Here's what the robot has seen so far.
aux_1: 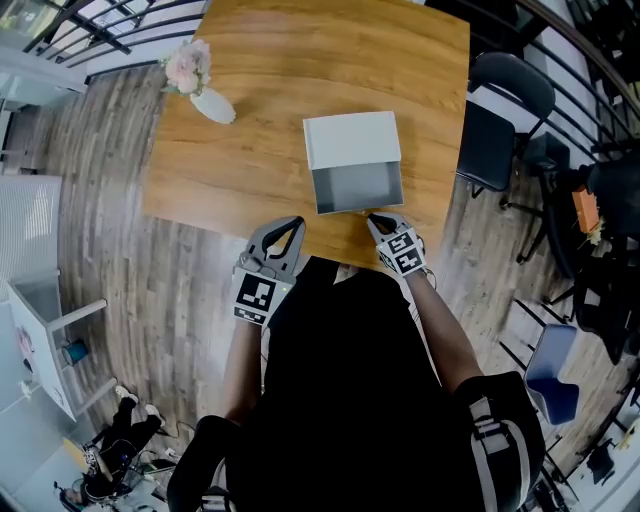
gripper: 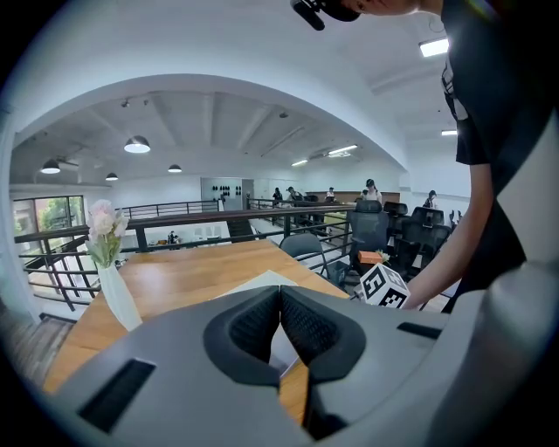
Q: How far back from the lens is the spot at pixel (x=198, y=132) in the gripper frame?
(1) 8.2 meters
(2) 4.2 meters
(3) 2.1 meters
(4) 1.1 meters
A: (2) 4.2 meters
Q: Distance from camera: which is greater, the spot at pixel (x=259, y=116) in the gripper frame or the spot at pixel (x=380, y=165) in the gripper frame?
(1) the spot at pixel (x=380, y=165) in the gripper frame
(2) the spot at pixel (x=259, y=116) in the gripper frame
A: (1) the spot at pixel (x=380, y=165) in the gripper frame
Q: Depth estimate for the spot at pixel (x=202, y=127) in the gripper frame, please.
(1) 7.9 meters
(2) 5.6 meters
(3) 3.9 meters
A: (3) 3.9 meters
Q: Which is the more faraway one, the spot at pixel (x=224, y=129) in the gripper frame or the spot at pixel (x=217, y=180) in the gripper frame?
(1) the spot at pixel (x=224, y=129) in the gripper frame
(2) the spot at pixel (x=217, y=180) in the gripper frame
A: (2) the spot at pixel (x=217, y=180) in the gripper frame
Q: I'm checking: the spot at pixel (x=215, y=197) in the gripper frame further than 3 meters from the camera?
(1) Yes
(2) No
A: (1) Yes
